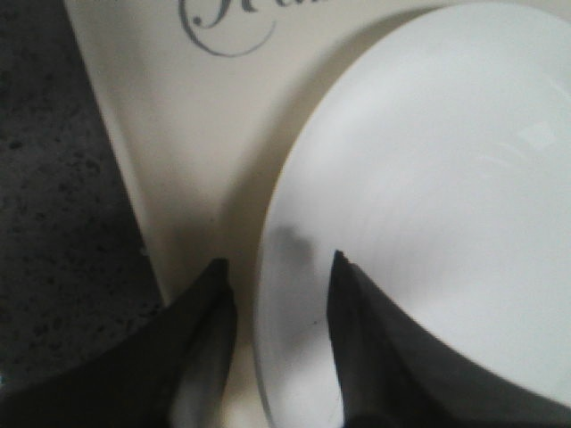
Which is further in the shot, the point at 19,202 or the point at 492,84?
the point at 492,84

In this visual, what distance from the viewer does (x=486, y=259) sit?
0.168m

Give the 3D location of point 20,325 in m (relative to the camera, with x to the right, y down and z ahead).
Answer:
(-0.068, 0.033, 0.113)

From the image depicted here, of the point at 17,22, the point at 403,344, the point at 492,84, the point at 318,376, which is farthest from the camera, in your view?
the point at 492,84

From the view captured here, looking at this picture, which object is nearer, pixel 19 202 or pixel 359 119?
pixel 19 202

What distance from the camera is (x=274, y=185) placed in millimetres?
135

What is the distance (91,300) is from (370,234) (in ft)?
0.287

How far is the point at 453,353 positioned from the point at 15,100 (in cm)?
11.6

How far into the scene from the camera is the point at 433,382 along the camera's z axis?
67 mm

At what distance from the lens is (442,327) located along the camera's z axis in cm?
16.0

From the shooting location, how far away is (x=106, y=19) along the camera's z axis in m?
0.117

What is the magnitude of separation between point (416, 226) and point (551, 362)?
89 mm

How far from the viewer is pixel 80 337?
11.8 cm

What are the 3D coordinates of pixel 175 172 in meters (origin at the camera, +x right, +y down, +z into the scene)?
(-0.031, -0.006, 0.124)

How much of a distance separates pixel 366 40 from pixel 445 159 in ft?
0.169

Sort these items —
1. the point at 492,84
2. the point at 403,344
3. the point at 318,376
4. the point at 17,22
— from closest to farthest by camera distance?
the point at 403,344 < the point at 17,22 < the point at 318,376 < the point at 492,84

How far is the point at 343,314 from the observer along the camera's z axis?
4.41 inches

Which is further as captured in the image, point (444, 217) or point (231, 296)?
point (444, 217)

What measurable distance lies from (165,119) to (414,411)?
0.095m

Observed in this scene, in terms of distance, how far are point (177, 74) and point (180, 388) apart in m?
0.084

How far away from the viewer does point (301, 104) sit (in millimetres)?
137

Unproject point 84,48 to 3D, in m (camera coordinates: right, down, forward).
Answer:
(-0.050, -0.036, 0.110)

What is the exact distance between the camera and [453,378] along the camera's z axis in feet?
0.226
